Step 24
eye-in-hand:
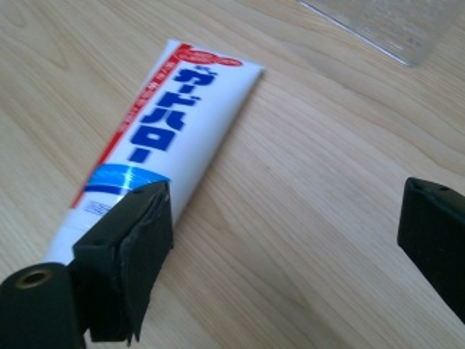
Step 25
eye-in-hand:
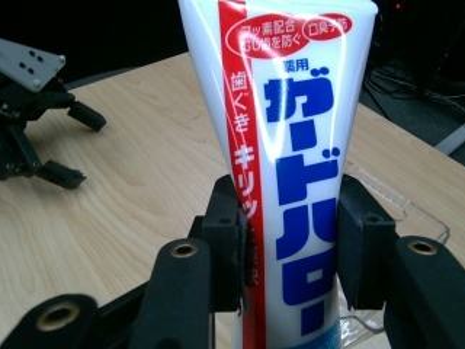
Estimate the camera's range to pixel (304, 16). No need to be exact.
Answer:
It's roughly 3 inches from the lens.
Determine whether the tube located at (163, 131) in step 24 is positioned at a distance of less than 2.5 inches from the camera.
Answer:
no
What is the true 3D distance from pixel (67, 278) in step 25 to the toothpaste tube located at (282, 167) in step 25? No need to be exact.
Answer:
The distance is about 11 inches.
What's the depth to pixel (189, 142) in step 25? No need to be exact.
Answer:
About 16 inches from the camera.
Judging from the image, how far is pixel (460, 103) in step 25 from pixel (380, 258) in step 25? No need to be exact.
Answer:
Around 76 inches.
